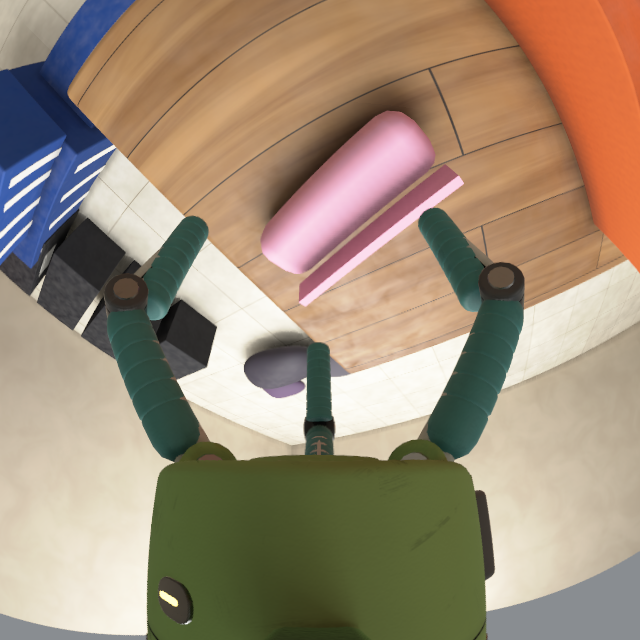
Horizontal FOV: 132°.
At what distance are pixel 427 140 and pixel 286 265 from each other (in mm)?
163

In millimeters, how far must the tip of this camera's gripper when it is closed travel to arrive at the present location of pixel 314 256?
122

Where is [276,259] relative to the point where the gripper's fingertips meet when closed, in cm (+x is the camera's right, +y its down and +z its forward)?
(-3.7, -3.3, 11.8)

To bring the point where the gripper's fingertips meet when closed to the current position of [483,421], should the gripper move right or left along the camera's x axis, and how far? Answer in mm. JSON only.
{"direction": "right", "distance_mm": 40}

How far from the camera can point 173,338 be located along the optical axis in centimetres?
131.5

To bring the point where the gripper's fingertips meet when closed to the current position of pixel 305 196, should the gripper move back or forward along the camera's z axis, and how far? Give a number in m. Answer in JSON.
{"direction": "forward", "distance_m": 0.079}

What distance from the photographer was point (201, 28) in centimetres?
11.7

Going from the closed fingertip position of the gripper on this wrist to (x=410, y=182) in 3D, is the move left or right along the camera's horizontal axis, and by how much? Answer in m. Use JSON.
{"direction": "right", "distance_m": 0.074}

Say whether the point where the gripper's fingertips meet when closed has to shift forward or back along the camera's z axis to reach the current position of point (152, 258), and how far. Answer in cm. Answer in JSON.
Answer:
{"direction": "back", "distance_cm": 4.8}

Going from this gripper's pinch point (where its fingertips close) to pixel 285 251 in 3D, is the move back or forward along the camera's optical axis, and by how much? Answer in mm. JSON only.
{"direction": "forward", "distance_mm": 110}

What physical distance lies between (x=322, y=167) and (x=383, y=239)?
0.254ft

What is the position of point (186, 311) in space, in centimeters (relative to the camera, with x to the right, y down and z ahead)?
(-75.9, -4.8, 146.0)

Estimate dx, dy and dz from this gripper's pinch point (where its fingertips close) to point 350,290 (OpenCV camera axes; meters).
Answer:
(0.040, -0.015, 0.215)

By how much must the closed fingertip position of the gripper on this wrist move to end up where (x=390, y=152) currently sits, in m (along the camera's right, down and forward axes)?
(0.053, -0.098, 0.042)

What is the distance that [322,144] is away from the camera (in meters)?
0.208

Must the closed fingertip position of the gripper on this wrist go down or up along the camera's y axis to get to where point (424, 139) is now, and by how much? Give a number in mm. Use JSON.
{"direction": "up", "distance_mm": 112}

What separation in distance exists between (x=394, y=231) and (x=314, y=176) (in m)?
0.079

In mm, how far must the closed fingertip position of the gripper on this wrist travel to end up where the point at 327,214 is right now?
104

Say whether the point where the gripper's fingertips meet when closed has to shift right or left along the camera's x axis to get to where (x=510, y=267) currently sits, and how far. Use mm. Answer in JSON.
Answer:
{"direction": "right", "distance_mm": 56}

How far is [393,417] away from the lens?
2914 mm
